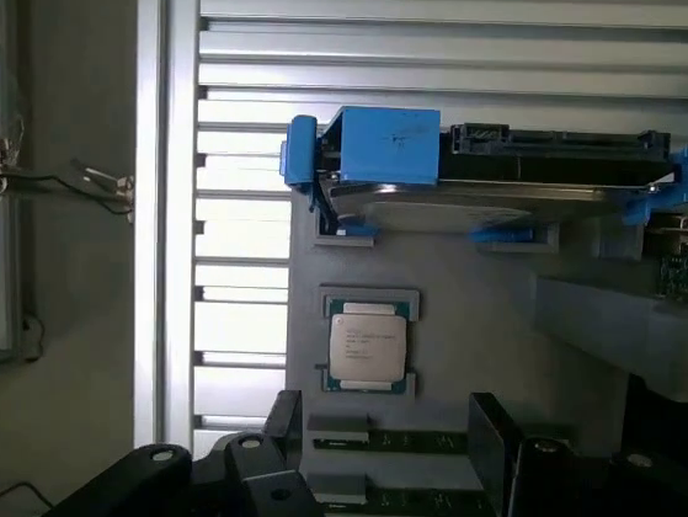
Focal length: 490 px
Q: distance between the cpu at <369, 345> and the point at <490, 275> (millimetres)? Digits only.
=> 81
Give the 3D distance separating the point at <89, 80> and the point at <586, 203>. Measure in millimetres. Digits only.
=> 1201
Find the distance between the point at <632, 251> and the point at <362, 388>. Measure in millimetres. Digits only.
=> 159
